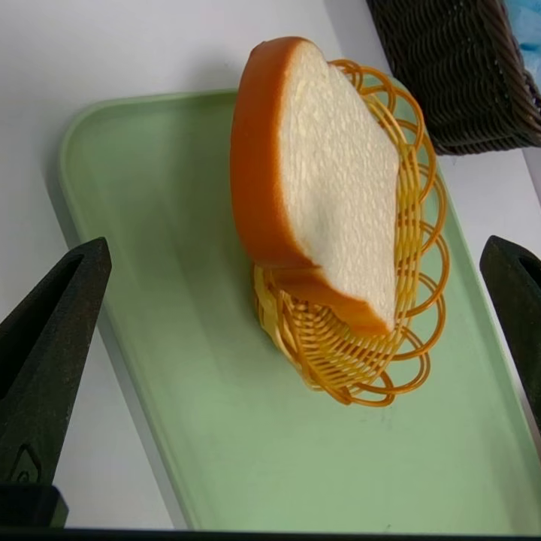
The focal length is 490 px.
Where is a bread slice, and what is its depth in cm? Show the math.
Pixel: (312, 149)
Endpoints: (311, 302), (317, 46)
Apparent size = √((317 - 311)² + (302 - 46)²) = 256 px
Real size ≈ 10.5 cm
Distance = focal length · real size / apparent size = 490 · 10.5 / 256 = 20.1 cm
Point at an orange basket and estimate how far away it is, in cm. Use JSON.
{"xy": [340, 361], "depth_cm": 25.7}
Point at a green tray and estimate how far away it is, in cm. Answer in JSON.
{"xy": [286, 460], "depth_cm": 25.8}
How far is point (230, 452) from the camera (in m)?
0.242
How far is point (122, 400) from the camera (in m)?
0.219
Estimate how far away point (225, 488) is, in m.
0.237
